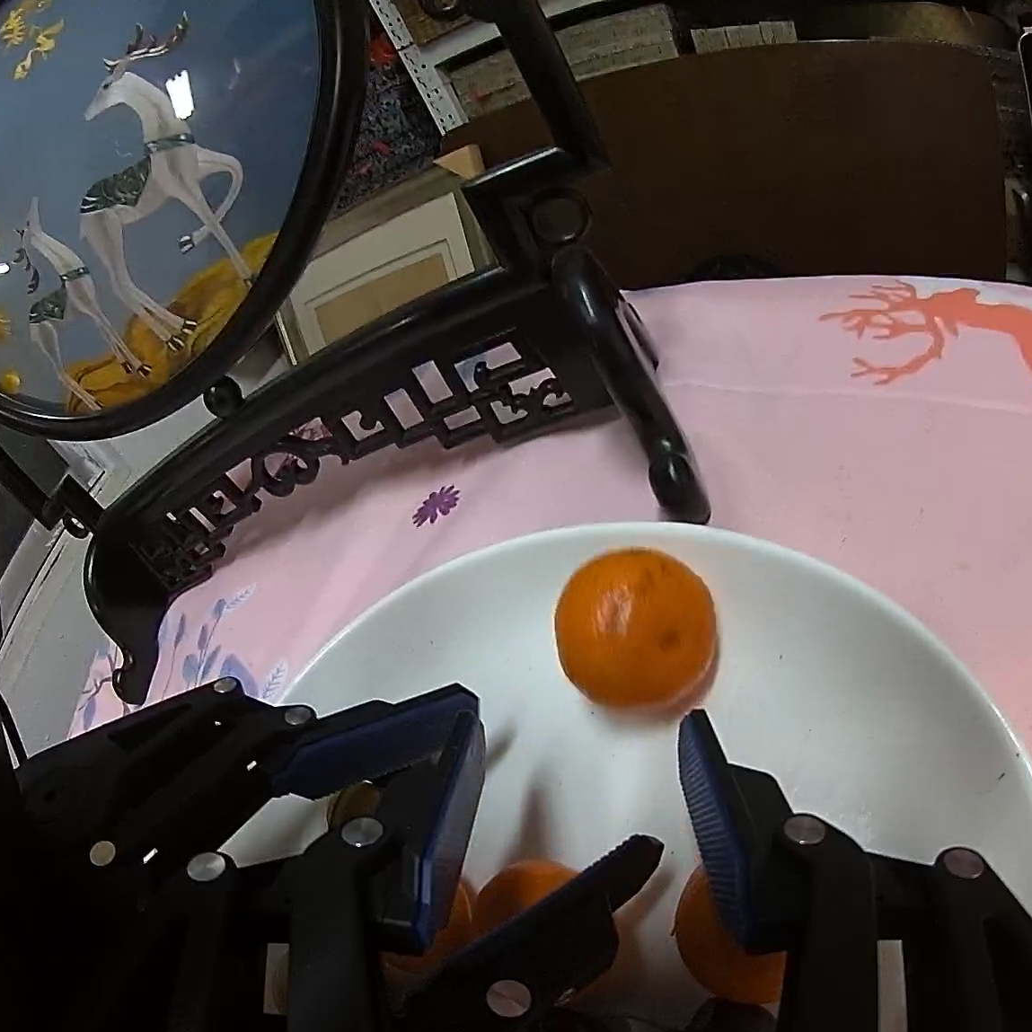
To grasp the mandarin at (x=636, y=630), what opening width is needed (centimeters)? It measures about 4.4 centimeters.
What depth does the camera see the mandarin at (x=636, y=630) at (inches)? I'd say 5.6 inches.
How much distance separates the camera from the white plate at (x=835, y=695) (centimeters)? 13.4 centimeters or so.
